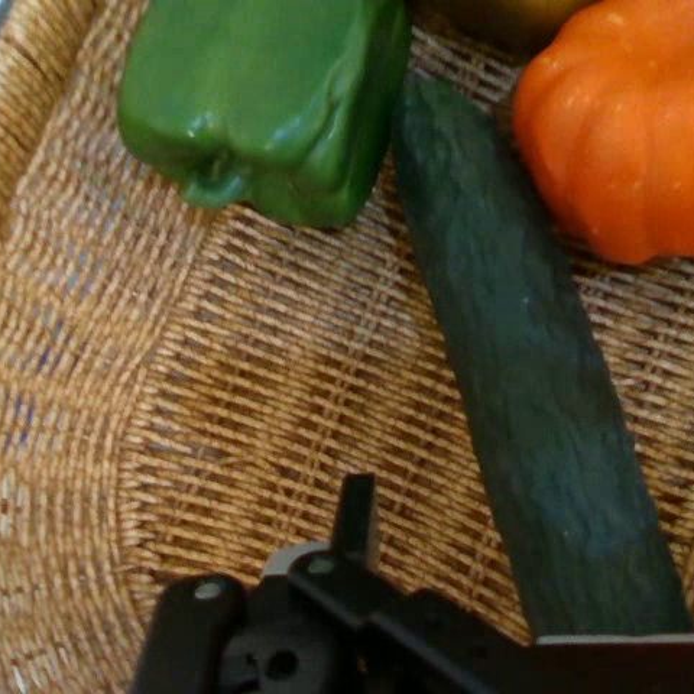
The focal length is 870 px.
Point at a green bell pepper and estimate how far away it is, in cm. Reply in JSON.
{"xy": [266, 101], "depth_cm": 23.4}
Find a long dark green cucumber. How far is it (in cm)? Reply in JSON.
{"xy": [534, 376], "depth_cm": 22.2}
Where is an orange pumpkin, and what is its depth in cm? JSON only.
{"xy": [686, 122], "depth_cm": 21.6}
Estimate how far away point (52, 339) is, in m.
0.27
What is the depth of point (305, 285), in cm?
28.8
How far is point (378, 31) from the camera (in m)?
0.25
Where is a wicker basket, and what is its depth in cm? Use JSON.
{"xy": [73, 435], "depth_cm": 26.9}
